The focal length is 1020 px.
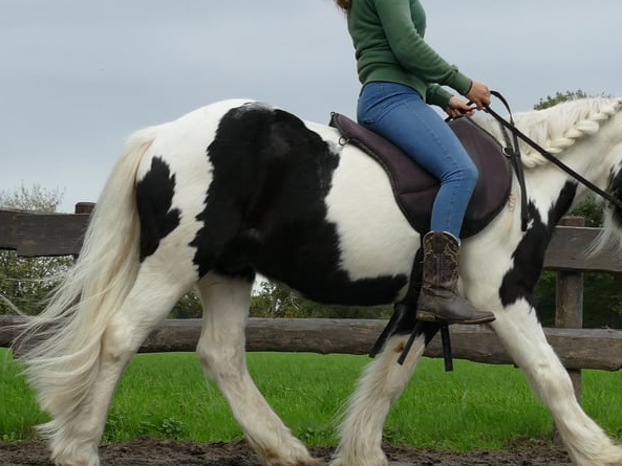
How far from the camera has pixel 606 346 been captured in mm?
7229

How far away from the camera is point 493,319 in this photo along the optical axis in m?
5.35

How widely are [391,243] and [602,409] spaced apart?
11.8ft

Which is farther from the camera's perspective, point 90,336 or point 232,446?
point 232,446

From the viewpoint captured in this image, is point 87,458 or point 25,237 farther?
point 25,237

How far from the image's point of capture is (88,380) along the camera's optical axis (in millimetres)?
5251

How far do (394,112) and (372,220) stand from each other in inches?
25.1

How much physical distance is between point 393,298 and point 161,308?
126 centimetres

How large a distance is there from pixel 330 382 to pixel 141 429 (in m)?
3.66

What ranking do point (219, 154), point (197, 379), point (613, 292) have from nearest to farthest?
point (219, 154)
point (197, 379)
point (613, 292)

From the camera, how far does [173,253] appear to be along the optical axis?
5.22 m

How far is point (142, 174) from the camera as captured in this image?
5.35 metres

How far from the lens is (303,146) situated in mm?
5322

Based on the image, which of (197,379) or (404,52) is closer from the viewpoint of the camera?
(404,52)

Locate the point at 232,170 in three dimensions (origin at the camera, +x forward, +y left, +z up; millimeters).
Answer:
(5216, 400, 320)

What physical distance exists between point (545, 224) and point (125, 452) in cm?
303

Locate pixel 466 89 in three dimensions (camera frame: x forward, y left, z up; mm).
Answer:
(5651, -860, 796)

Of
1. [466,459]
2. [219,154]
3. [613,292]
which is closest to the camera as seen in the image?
[219,154]

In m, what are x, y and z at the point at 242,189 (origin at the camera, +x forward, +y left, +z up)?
(5.22, 0.35, 0.22)

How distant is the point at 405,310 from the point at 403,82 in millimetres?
1312

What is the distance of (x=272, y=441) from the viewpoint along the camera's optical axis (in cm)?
564

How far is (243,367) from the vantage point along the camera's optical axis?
5.75m

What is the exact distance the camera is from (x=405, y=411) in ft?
25.9
